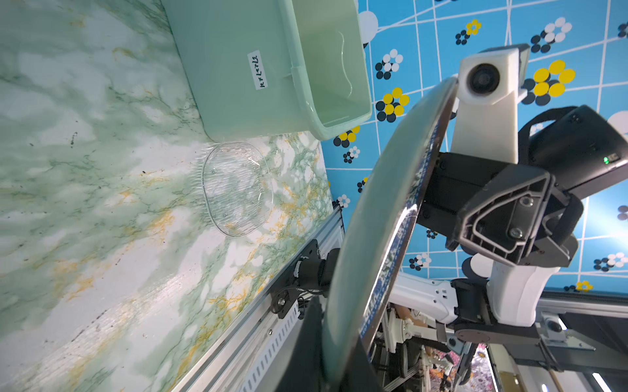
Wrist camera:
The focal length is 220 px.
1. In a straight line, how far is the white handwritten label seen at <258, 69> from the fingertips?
Approximately 0.252 meters.
